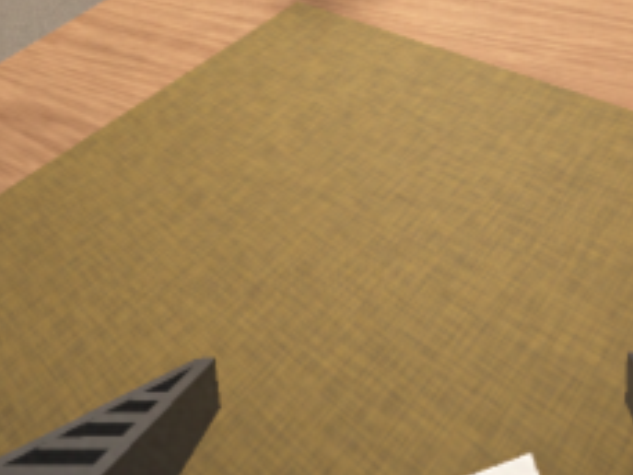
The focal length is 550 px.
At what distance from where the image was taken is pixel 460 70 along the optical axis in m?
0.24

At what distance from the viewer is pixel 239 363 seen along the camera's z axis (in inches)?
7.16

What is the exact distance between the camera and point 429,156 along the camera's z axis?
0.21 meters

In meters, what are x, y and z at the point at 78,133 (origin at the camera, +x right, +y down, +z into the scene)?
(-0.109, -0.051, 0.296)

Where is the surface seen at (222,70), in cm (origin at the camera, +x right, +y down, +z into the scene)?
(-4.5, -8.6, 29.2)

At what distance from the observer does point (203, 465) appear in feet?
0.55

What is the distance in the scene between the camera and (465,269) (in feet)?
0.57

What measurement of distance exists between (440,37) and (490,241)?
0.13 meters

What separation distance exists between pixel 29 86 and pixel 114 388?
0.22 metres

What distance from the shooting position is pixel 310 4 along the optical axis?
0.32 metres

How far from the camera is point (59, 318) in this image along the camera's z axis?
21.8cm

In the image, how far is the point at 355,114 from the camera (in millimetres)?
238

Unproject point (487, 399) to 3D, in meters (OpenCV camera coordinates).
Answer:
(0.046, 0.044, 0.147)

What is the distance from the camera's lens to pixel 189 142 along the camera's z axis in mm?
261
